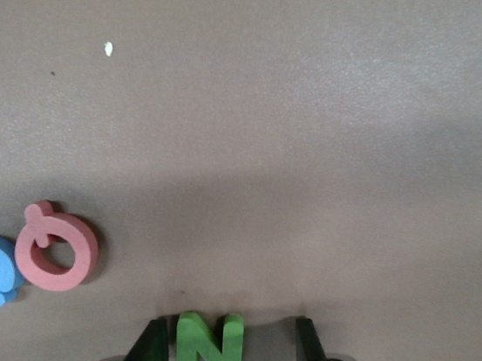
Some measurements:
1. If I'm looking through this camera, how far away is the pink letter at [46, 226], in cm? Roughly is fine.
14 cm
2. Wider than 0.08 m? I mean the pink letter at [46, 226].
Nope
